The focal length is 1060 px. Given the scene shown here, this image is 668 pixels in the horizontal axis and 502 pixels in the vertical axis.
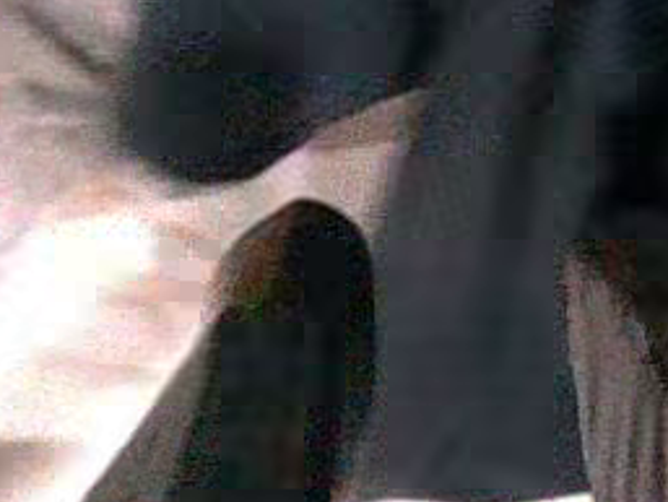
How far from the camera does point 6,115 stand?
895 mm

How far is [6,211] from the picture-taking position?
0.860 m

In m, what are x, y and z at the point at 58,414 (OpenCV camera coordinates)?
(-0.206, 0.121, 0.801)

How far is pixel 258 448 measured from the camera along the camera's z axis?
6.5 cm

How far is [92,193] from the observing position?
0.882m

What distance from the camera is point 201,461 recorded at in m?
0.064

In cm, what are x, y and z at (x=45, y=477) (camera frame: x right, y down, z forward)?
(-20.8, 16.2, 77.9)

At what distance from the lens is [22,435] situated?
31.04 inches

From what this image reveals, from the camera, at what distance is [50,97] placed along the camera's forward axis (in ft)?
2.985

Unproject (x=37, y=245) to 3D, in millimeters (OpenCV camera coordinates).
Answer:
(-238, -6, 855)

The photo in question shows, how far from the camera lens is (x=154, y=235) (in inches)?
34.53

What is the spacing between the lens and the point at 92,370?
2.693 ft
